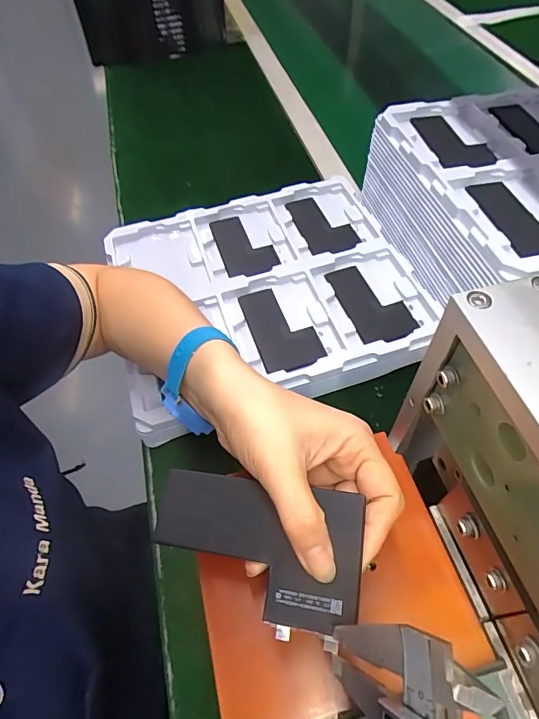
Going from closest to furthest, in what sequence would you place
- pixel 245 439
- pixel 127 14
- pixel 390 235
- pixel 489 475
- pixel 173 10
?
pixel 489 475 → pixel 245 439 → pixel 390 235 → pixel 127 14 → pixel 173 10

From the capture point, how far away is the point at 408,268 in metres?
0.48

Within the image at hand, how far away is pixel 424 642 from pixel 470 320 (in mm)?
117

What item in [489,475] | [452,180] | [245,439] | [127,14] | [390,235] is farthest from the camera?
[127,14]

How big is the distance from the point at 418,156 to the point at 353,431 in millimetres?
345

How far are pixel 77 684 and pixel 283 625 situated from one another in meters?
0.13

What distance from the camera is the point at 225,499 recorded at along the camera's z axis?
0.755 ft

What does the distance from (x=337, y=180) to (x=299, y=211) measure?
6.8 centimetres

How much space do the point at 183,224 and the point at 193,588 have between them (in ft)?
1.33

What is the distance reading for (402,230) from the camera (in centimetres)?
48.8

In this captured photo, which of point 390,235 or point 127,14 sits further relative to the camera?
point 127,14

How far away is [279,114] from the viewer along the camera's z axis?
2.373 ft

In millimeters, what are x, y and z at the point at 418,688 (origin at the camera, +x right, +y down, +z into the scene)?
(49, 108, 143)

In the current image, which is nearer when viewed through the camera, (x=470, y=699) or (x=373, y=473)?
(x=470, y=699)

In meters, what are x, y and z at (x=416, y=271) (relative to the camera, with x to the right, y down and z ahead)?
(0.158, -0.095, 0.470)

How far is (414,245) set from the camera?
1.547 feet

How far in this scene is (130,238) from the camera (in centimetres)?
54.0

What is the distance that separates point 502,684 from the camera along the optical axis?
0.21 metres

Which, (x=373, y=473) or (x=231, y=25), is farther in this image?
(x=231, y=25)

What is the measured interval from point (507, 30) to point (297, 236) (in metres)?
0.89

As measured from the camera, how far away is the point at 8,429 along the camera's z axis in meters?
0.27

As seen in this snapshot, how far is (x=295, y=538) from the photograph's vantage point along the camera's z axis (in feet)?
0.66

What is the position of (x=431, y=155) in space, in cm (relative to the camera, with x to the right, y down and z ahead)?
(16.8, -21.1, 45.3)
